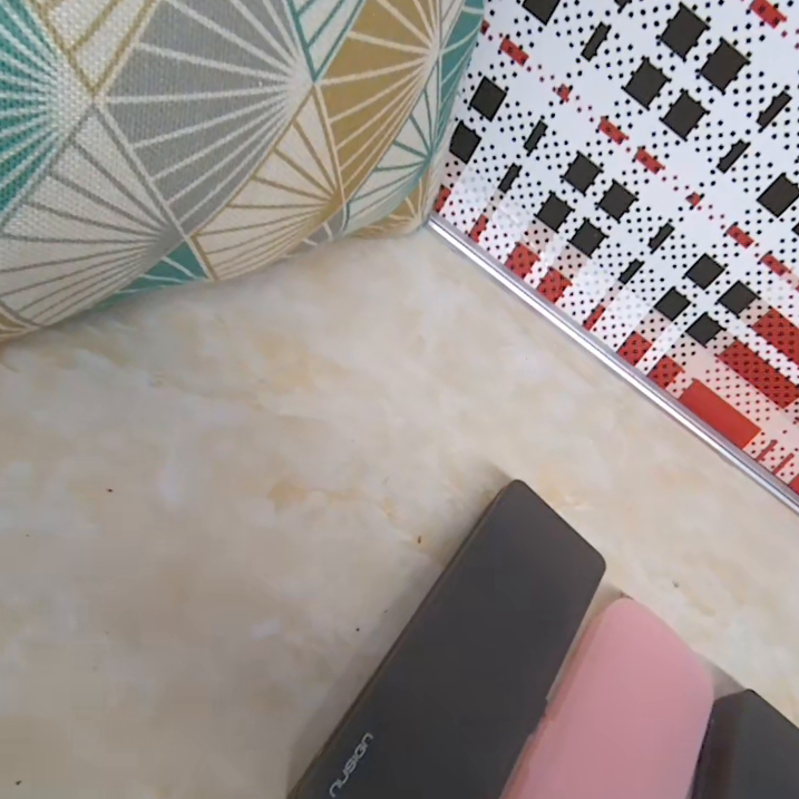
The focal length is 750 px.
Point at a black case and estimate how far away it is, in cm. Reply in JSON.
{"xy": [397, 789], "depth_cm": 28.5}
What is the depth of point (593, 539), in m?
0.437
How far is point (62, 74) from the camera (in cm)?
21.7
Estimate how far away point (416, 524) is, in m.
0.382
